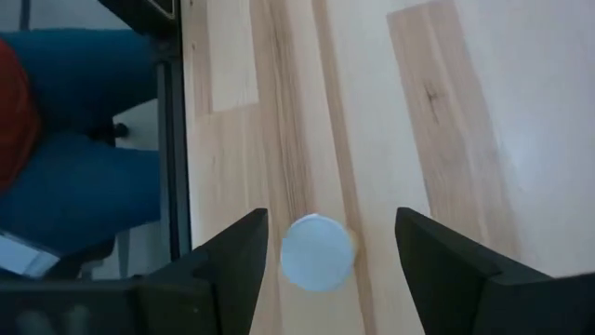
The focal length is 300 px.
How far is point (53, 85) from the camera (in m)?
0.574
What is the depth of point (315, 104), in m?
0.185
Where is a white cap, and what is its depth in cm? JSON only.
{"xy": [319, 247], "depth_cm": 10.8}
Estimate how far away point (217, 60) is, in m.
0.209
